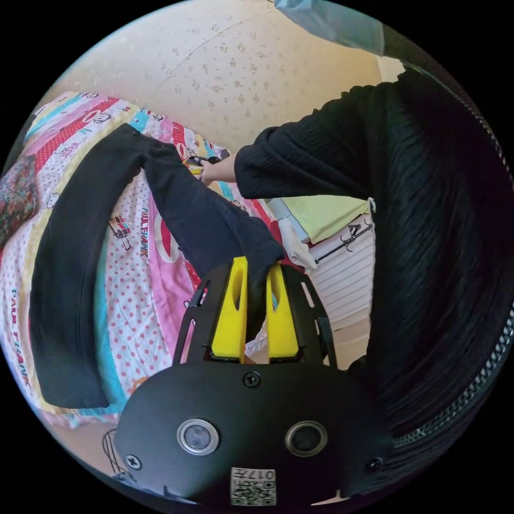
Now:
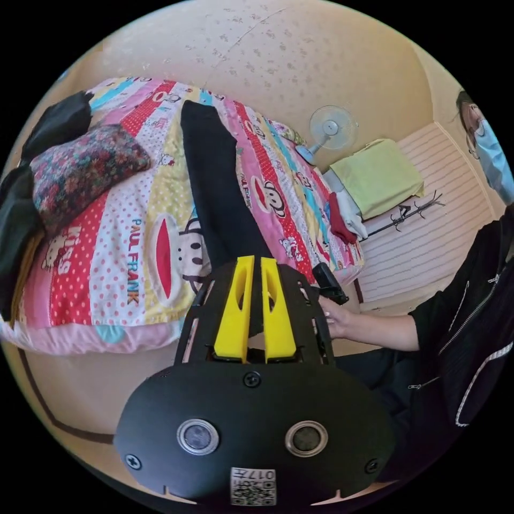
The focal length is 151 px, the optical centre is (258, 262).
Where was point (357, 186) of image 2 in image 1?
[304, 210]
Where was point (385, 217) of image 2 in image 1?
[335, 239]
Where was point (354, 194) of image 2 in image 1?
[301, 219]
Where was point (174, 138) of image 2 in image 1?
[72, 169]
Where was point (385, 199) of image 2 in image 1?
[334, 221]
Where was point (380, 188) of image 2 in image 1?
[328, 210]
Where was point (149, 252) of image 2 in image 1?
out of view
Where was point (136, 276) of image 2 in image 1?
out of view
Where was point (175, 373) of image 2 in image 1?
on the gripper
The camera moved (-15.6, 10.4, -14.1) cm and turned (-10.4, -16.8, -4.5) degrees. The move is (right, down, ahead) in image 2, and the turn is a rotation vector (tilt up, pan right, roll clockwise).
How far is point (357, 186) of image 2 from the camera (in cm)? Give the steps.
In image 1: (304, 210)
Lens distortion: too large to triangulate
Depth ≈ 181.6 cm
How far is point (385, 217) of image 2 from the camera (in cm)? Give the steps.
In image 1: (335, 239)
Lens distortion: too large to triangulate
Depth ≈ 180.2 cm
